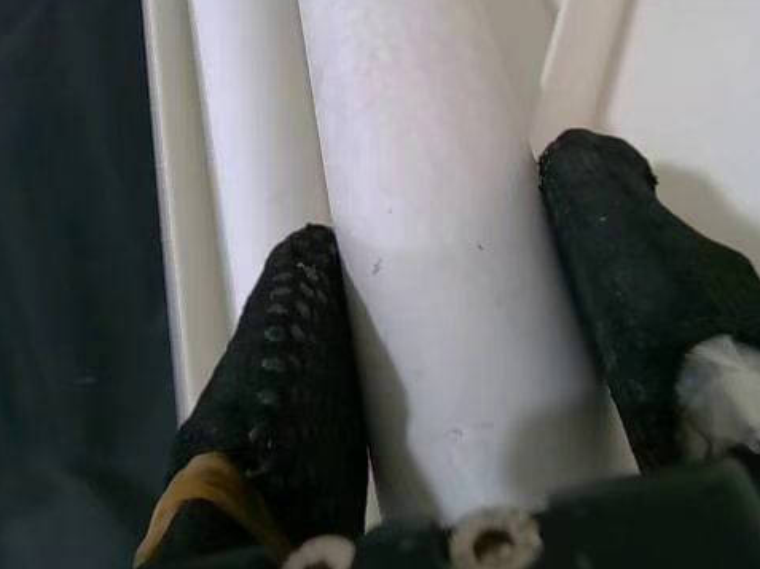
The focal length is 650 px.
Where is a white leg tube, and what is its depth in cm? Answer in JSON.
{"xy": [481, 389], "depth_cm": 7.5}
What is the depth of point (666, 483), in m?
0.060
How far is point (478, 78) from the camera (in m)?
0.096
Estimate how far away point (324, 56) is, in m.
0.105
